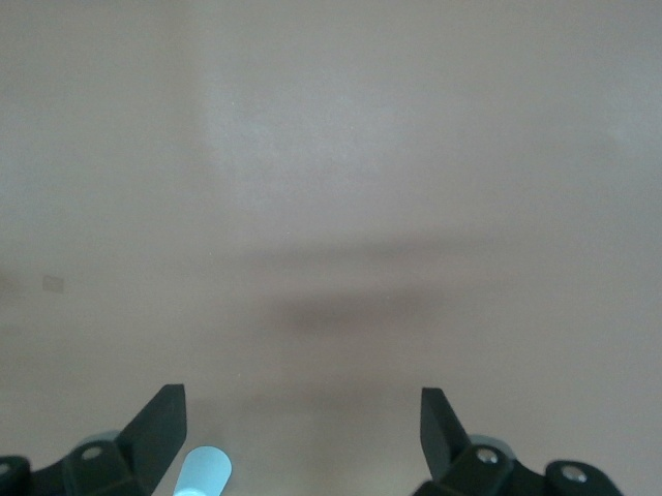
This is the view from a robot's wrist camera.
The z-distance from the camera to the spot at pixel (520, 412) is 0.63m.
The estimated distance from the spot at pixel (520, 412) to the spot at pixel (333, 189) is 0.46m.
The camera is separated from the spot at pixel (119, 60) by 0.53m.
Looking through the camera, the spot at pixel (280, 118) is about 0.55m away.
